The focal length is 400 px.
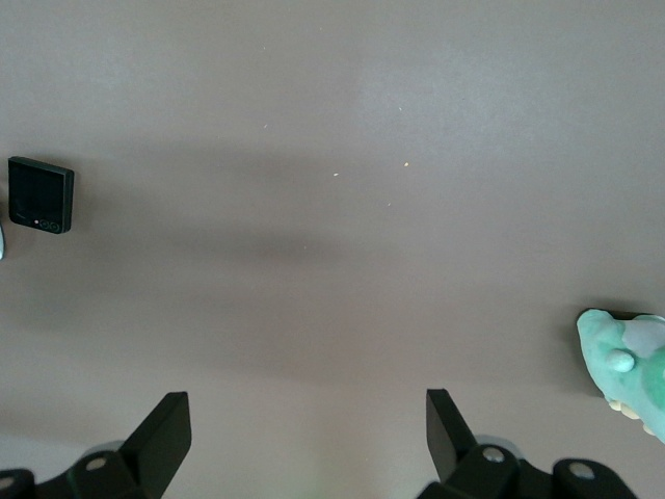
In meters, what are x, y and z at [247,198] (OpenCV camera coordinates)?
(-0.106, -0.065, 0.490)

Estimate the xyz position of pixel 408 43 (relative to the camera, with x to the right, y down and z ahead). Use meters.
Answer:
(0.079, -0.223, 0.428)

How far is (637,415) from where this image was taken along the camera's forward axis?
0.449m

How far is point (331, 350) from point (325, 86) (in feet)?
1.086

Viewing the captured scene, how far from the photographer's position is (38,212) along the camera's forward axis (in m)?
0.501

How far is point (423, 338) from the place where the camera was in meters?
0.526

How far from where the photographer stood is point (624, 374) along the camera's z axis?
425 mm

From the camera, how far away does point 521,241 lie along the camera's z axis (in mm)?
480

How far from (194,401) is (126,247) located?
24.1 cm

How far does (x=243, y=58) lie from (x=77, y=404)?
55.3 cm

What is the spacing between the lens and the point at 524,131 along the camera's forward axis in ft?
1.459

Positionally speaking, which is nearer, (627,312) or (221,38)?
(221,38)

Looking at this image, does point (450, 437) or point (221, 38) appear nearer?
point (450, 437)

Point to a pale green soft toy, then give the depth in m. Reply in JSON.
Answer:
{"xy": [628, 369], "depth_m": 0.416}

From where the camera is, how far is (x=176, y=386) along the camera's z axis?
57.7cm

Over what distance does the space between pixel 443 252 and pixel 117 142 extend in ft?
1.364

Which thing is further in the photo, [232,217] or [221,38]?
[232,217]

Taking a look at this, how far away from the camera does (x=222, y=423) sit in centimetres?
58.9
